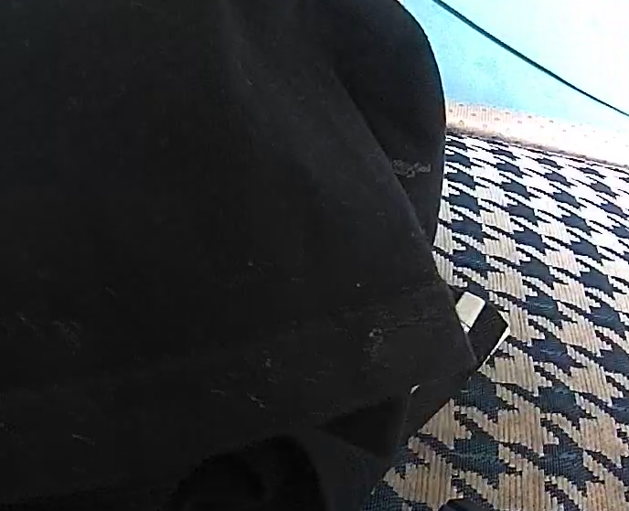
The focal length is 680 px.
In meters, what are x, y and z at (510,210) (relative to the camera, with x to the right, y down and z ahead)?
(0.083, -0.020, 0.282)

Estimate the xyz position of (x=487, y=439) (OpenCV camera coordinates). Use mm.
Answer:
(47, 47, 174)

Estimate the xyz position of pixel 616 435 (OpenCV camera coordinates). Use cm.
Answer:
(8.9, 4.8, 17.9)

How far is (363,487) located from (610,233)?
0.629ft

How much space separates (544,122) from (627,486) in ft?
0.83

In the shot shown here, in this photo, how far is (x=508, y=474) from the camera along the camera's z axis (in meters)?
0.16

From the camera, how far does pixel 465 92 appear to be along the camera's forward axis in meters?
0.38

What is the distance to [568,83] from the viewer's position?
0.38 m

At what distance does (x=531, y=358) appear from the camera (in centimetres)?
20.3

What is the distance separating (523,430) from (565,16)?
11.24 inches

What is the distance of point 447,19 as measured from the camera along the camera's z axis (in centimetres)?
37.5

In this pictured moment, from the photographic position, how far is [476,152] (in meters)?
0.33

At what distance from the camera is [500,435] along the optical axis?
0.574 ft

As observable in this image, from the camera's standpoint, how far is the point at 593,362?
20.5 cm

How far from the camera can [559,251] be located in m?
0.26
